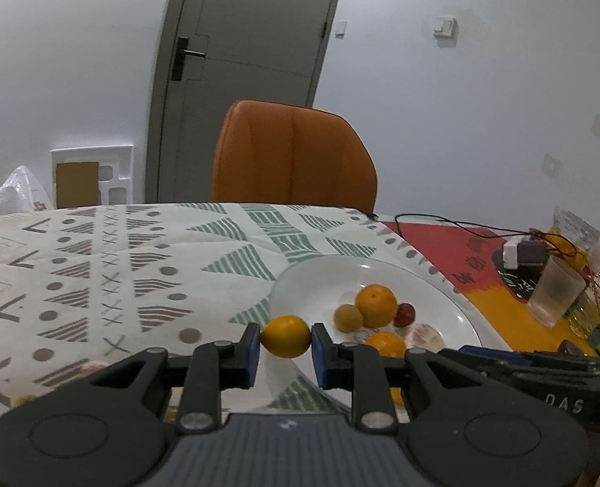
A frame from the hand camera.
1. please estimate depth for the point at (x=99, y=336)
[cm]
19.7 centimetres
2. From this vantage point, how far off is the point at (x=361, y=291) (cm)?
29.5 centimetres
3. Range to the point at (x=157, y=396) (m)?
0.073 metres
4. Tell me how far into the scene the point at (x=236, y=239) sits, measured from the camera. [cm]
38.5 centimetres
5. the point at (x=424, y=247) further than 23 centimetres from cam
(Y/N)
Y
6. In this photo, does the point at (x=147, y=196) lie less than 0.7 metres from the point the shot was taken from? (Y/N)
N
